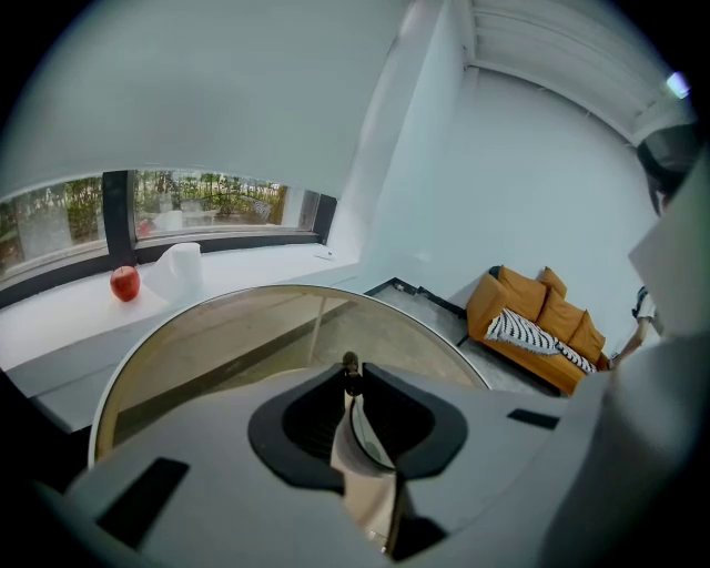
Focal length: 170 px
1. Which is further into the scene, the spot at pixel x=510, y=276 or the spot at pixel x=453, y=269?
spot at pixel x=453, y=269
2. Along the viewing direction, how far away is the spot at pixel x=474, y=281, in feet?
4.9
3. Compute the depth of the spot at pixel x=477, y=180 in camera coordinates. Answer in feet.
4.0
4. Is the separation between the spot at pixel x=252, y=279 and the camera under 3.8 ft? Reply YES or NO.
YES
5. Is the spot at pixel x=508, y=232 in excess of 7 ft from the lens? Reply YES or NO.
NO
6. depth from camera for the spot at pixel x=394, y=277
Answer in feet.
5.9
